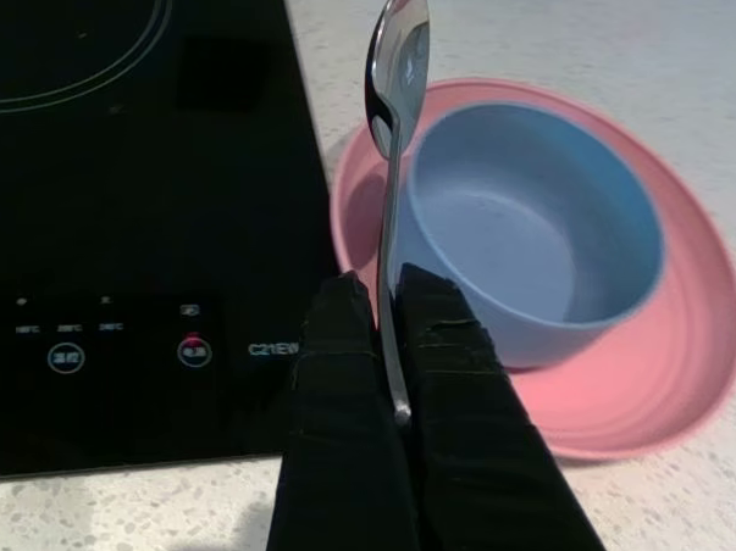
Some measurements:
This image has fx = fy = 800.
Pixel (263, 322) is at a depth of 12 inches.
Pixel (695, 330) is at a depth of 15 inches.
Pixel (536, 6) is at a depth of 20 inches.
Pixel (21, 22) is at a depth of 14 inches.
